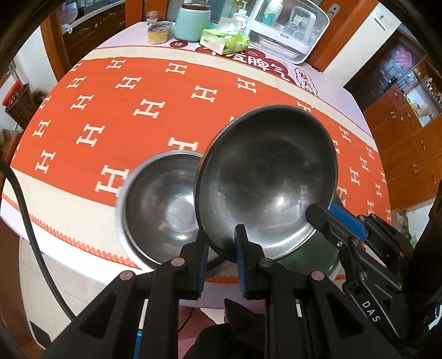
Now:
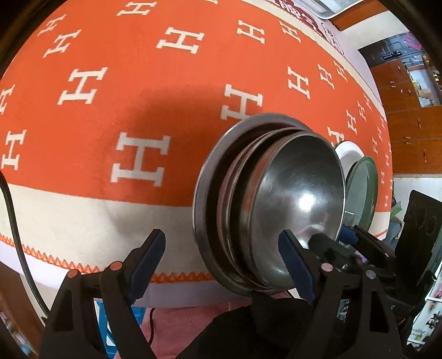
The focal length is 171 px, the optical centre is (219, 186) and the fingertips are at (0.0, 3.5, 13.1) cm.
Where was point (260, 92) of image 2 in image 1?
[196, 140]
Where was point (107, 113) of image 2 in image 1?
[101, 154]
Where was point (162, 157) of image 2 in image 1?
[122, 180]
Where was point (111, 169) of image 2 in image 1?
[96, 184]
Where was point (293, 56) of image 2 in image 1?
[241, 106]
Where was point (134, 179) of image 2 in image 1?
[106, 191]
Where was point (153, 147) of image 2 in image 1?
[119, 175]
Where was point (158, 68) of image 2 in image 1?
[131, 129]
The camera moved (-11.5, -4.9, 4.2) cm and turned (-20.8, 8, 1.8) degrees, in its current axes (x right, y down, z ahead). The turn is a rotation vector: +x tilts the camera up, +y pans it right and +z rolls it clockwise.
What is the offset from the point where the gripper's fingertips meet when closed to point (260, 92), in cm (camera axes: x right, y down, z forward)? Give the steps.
Match in image 1: (196, 140)
Lens distortion: too large to triangulate
Estimated depth: about 16.1 cm
Right of the camera: about 4.3 cm
Down from the camera: about -10.3 cm
Offset = (right, down, depth) - fingertips = (4.3, -10.3, 16.1) - (0.0, 3.5, 13.1) = (4.3, -13.8, 3.0) cm
Between the fingers? no
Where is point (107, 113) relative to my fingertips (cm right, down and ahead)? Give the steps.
Match in image 1: (101, 154)
Lens distortion: too large to triangulate
Estimated depth: about 11.1 cm
Right of the camera: about -9.5 cm
Down from the camera: about -6.2 cm
Offset = (right, down, depth) - fingertips = (-9.5, -6.2, 11.1) - (0.0, 3.5, 13.1) = (-9.5, -9.7, -2.0) cm
Between the fingers? no
